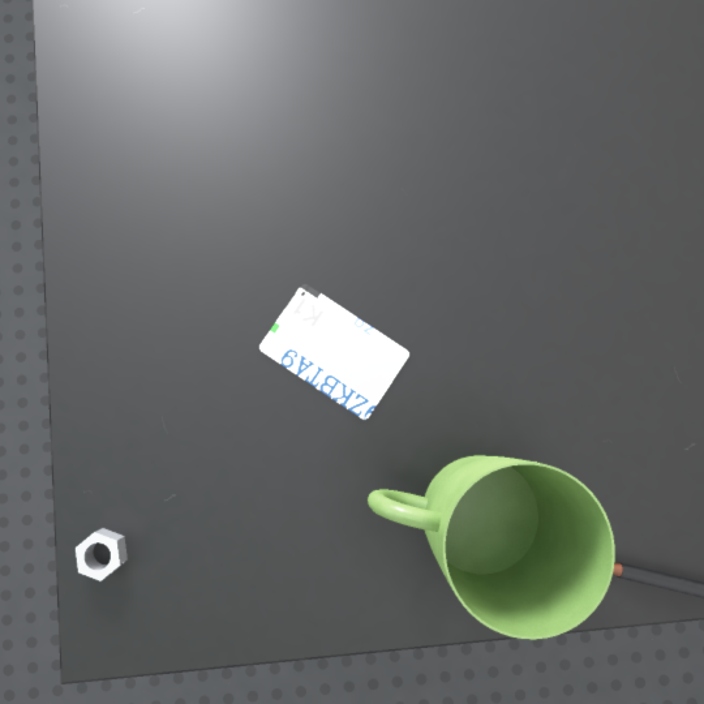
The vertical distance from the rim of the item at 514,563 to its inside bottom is 3.7 inches.
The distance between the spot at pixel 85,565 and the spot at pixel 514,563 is 10.6 inches.
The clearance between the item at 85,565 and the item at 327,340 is 5.8 inches.
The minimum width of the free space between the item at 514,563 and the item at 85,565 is 6.3 inches.
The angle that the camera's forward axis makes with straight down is 6 deg.
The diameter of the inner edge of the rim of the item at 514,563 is 3.2 inches.
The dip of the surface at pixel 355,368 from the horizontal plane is 0 deg.
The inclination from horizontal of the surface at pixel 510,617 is 89 deg.
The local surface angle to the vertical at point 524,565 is 5 deg.
